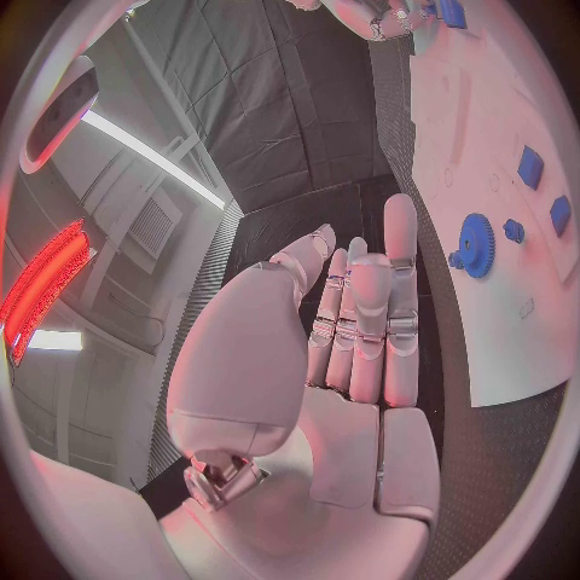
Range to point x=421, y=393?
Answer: 52.9 cm.
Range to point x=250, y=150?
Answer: 99.9 cm.
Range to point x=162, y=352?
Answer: 121.6 cm.
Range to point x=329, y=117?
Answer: 76.7 cm.
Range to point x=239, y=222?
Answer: 143.9 cm.
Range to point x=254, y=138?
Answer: 93.0 cm.
